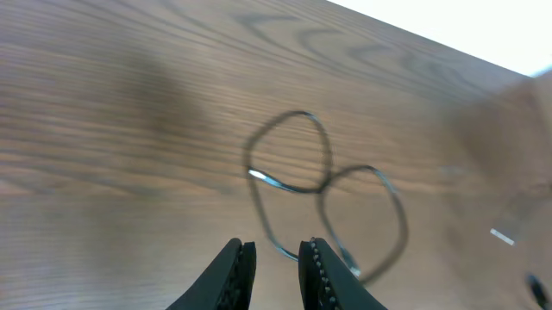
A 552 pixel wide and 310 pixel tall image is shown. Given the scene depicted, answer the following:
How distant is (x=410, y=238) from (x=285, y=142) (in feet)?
0.77

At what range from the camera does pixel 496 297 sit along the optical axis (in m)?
0.46

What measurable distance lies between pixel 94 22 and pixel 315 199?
12.69 inches

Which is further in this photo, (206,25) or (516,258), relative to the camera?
(516,258)

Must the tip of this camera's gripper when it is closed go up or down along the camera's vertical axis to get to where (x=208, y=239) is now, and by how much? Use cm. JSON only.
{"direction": "down", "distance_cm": 5.2}

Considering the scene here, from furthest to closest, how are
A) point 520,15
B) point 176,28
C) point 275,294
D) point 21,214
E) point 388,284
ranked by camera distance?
point 520,15 → point 388,284 → point 176,28 → point 275,294 → point 21,214

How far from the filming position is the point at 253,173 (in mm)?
330

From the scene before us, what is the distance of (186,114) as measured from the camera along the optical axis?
315 mm

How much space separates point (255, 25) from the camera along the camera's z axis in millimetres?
402

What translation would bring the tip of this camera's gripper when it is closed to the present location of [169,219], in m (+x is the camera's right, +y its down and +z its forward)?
(-0.106, 0.029, 0.179)

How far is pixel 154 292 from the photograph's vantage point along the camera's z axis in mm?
251

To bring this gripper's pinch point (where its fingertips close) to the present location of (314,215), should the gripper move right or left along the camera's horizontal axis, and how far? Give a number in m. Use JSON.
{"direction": "right", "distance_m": 0.046}

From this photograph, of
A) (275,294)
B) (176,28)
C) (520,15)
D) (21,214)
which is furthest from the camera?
(520,15)

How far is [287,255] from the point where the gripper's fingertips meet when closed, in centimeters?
23.7

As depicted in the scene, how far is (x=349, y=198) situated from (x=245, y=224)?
6.07 inches

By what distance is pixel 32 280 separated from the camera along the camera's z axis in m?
0.22

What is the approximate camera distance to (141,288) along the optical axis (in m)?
0.25

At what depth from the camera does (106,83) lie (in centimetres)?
28.7

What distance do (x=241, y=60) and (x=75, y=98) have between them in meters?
0.19

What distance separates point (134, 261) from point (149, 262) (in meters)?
0.01

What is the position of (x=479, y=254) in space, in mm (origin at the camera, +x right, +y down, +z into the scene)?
(343, 169, 471)

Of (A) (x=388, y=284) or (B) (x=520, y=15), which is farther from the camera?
(B) (x=520, y=15)

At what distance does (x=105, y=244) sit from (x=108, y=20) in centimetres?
24.1

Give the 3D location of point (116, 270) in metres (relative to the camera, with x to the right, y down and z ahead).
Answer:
(-0.142, 0.101, 0.243)

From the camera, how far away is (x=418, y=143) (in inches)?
19.24

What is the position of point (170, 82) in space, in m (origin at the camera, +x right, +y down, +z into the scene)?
(-0.123, -0.083, 0.318)

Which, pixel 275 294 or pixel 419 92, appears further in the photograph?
pixel 419 92
